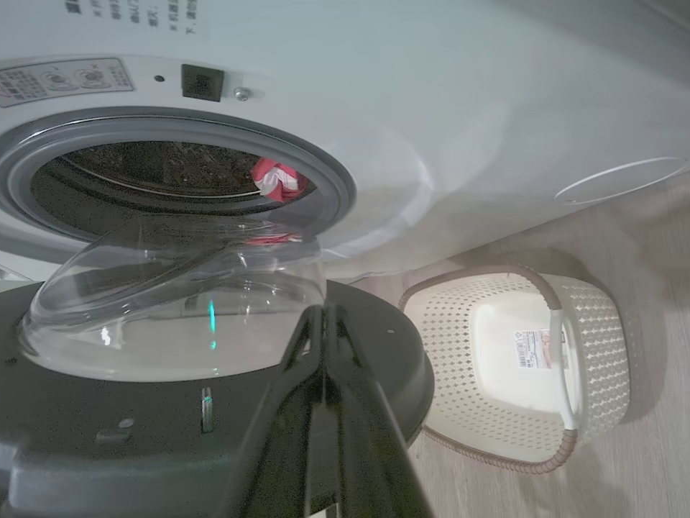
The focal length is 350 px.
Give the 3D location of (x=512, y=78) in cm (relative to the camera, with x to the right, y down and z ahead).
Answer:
(10.0, -10.8, 22.4)

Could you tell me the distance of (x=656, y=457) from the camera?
15.88 inches

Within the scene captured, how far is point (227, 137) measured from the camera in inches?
10.57

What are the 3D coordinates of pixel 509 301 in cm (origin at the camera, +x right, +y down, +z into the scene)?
(27.6, 7.3, 60.2)

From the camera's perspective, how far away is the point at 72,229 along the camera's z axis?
405mm

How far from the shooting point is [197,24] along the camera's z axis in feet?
0.545

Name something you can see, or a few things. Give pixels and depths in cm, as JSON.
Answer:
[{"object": "round filter cover", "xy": [621, 180], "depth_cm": 39.4}, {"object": "warning label", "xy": [53, 79], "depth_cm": 19.7}]

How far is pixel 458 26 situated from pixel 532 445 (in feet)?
1.546

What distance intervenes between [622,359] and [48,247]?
741mm

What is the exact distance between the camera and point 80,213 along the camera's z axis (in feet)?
1.347

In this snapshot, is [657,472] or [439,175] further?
[657,472]

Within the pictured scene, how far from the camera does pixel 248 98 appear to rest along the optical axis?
0.783 ft

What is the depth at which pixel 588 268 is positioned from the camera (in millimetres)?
501

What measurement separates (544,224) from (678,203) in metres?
0.167

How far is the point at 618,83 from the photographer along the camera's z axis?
23.7cm

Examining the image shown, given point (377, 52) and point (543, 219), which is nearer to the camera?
point (377, 52)

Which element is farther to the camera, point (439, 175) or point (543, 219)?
point (543, 219)

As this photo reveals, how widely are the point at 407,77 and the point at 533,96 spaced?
89 millimetres
